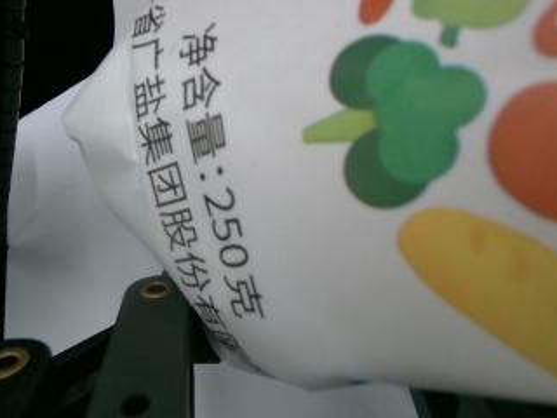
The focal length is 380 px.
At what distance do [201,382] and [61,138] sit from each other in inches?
9.47

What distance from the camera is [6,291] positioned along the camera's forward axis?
205mm

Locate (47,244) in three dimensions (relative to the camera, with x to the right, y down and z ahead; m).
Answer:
(-0.137, 0.021, 0.215)

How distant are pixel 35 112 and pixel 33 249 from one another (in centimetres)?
18.6

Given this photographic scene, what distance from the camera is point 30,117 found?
33.4 cm

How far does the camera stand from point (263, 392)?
0.131m

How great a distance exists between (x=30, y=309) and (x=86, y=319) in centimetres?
4.1

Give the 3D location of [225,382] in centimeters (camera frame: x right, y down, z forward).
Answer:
(-1.9, 6.3, 13.7)

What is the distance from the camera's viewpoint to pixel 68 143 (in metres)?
0.280

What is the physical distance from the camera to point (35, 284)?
0.651ft

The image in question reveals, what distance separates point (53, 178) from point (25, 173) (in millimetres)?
38

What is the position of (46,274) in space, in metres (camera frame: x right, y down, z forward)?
(-0.129, 0.036, 0.201)

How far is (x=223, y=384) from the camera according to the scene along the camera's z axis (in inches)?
5.37

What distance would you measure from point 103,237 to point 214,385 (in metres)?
0.111

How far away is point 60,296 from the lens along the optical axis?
0.187 metres

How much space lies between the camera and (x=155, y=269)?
17.9cm

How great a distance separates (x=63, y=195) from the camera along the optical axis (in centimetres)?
24.0
